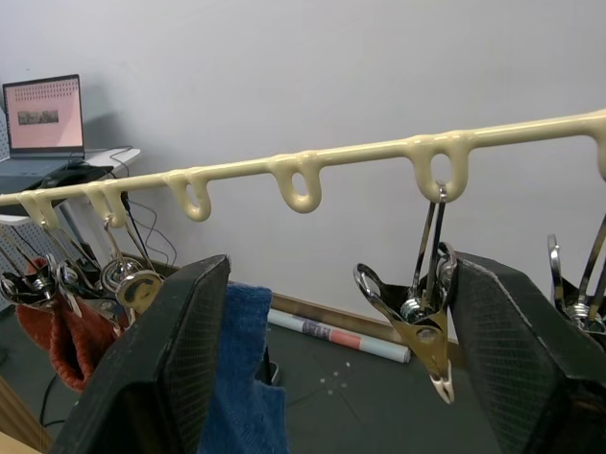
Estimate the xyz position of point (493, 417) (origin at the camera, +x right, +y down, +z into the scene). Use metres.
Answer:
(0.038, 0.038, 0.075)

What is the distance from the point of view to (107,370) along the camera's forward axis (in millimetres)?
61

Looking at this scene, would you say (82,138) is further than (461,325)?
Yes

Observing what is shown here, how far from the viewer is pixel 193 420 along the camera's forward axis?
70 mm

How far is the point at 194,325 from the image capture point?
7.4cm

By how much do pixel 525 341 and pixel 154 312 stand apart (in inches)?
2.69

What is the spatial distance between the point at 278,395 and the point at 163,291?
117 millimetres

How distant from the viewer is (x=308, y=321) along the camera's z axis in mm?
1133

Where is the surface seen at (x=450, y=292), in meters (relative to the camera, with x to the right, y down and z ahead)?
(0.039, 0.017, 0.098)

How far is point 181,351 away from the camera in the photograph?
2.63 inches

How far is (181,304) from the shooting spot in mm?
73

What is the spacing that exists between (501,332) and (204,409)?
0.201 feet

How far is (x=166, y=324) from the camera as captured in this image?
68 millimetres

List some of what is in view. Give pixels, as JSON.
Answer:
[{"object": "free metal clip", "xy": [422, 332]}]

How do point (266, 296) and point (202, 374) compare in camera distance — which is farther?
point (266, 296)

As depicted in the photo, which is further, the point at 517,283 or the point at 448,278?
the point at 448,278

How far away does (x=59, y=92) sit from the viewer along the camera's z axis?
1.048m

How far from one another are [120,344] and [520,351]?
0.071 metres
